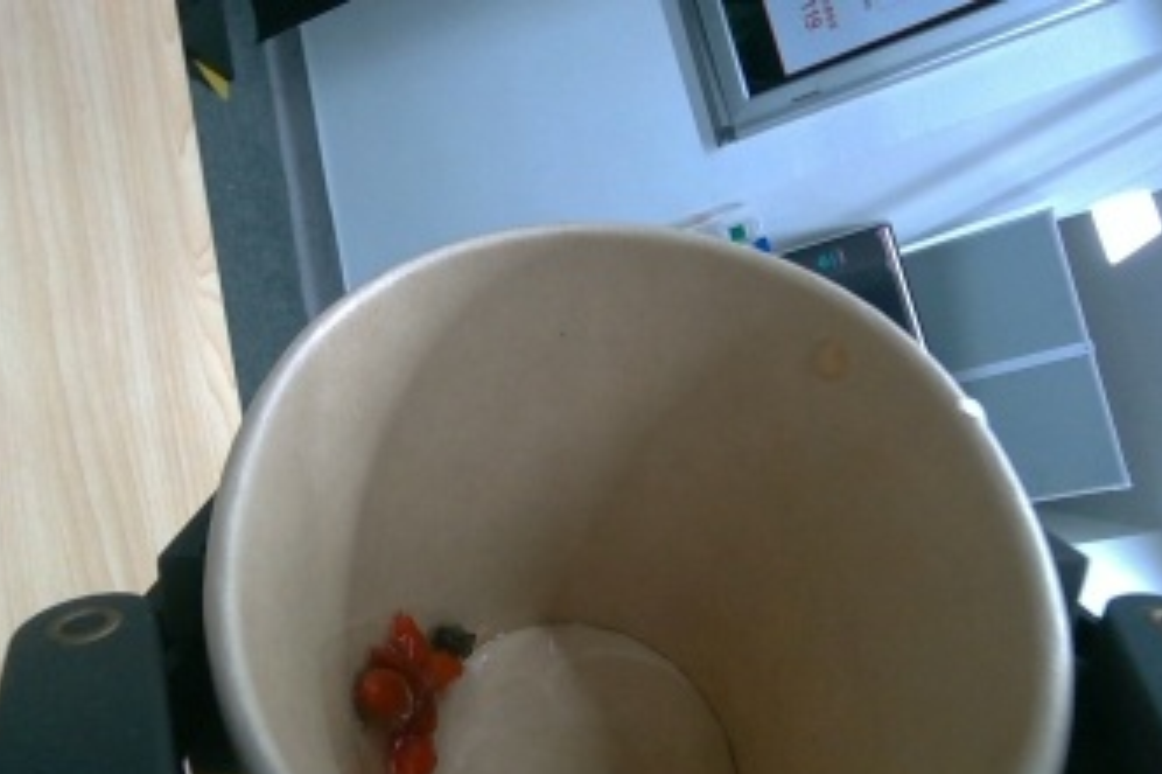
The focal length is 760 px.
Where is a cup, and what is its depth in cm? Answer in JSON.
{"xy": [635, 562], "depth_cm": 13.1}
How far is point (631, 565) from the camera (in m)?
0.132
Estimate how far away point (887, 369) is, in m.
0.084
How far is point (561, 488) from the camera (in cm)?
12.2
